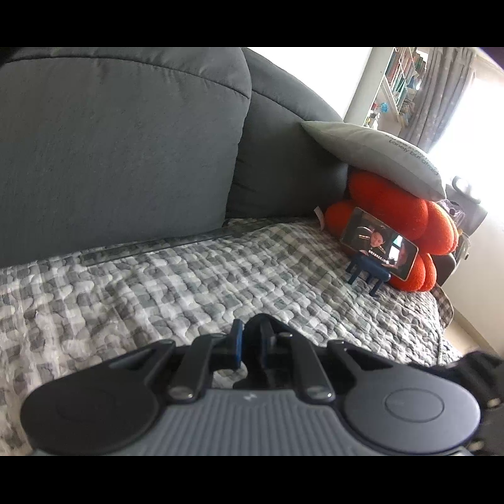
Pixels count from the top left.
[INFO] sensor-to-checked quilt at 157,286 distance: 244 millimeters.
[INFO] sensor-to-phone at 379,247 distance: 389 millimeters.
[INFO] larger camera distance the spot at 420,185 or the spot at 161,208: The spot at 420,185.
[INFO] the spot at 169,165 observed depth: 278 millimeters.
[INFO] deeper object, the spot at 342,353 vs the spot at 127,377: The spot at 342,353.
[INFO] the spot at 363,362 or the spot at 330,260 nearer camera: The spot at 363,362.
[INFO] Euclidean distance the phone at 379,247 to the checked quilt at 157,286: 377 millimeters.
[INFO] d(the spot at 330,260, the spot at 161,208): 322 millimeters.
